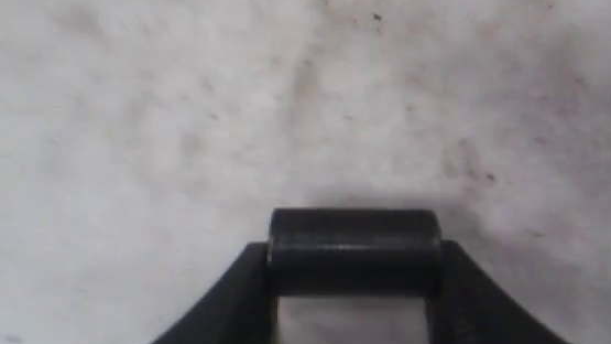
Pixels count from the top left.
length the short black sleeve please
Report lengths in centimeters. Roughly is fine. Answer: 3 cm or so.
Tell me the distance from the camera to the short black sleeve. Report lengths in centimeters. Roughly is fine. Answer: Estimated at 11 cm.
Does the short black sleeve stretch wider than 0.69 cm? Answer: yes
